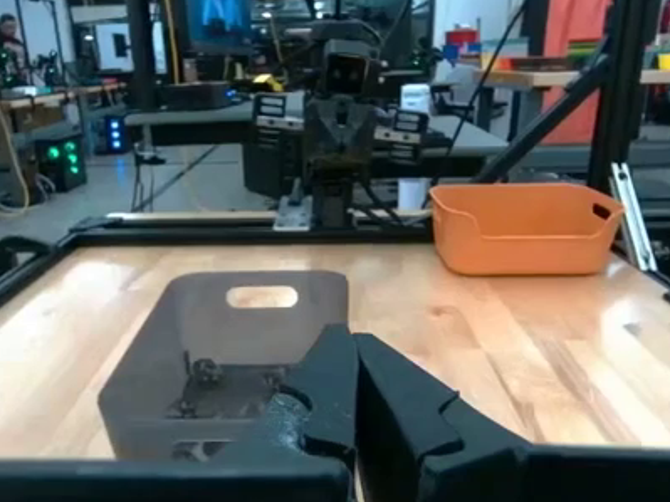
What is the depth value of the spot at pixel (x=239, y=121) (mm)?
1126

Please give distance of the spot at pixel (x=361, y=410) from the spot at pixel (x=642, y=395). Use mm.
408

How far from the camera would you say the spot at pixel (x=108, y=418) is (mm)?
261

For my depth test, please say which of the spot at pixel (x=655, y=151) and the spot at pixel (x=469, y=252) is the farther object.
spot at pixel (x=655, y=151)

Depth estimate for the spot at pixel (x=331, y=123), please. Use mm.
561

